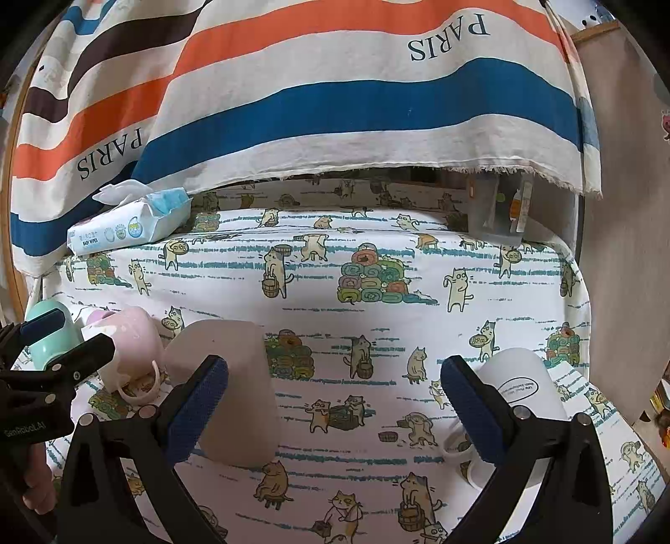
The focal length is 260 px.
<question>does the camera sit more than 10 cm from point 437,95</question>
<answer>yes</answer>
<question>Depth estimate for point 212,150, please.</question>
<answer>29.1 cm</answer>
<question>How far is point 207,313 to point 437,95?</question>
<answer>36.9 cm</answer>
